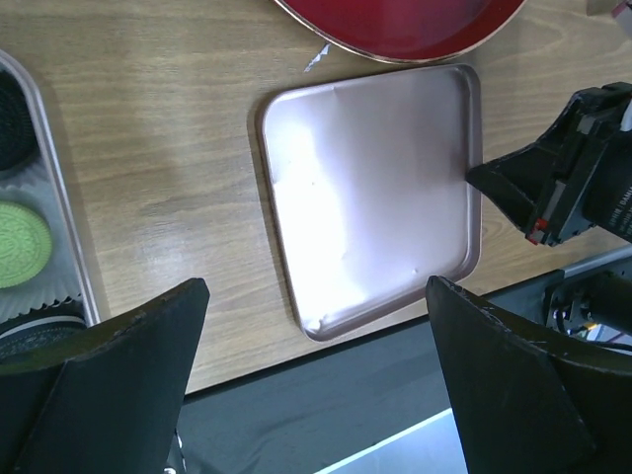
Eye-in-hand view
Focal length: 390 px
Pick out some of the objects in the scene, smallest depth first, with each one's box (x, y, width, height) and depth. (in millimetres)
- black round object: [0, 71, 37, 101], 177 mm
- black round object: [0, 303, 86, 61], 182 mm
- gray rectangular tray: [0, 50, 107, 276], 184 mm
- green round lid: [0, 201, 52, 87], 191 mm
- red bowl: [275, 0, 251, 62], 259 mm
- gray rectangular tray: [260, 65, 222, 277], 296 mm

